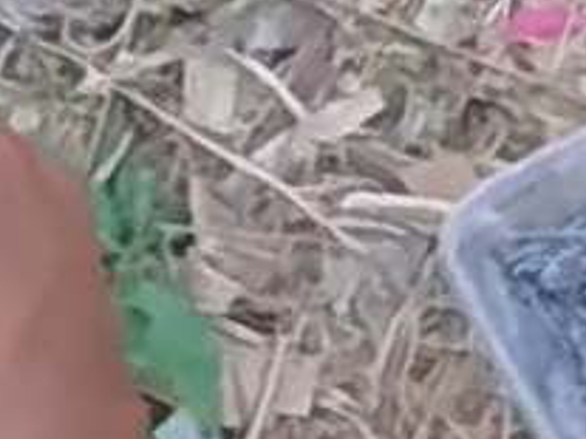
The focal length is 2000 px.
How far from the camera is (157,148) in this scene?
0.58 m

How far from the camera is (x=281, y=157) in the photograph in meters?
0.59

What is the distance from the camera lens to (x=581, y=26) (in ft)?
1.92

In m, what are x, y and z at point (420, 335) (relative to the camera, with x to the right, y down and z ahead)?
(0.036, 0.033, 0.570)

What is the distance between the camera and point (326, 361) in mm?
574

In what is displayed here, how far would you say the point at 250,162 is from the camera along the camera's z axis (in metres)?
0.58

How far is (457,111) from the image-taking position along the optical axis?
581mm

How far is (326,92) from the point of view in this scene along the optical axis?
589mm

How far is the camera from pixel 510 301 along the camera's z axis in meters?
0.57

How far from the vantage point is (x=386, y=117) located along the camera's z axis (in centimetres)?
58.7

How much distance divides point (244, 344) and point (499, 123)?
9.7 centimetres

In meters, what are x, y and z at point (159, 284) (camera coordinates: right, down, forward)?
(-0.036, 0.018, 0.555)

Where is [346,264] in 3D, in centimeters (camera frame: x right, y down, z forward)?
(1.5, 1.3, 57.6)
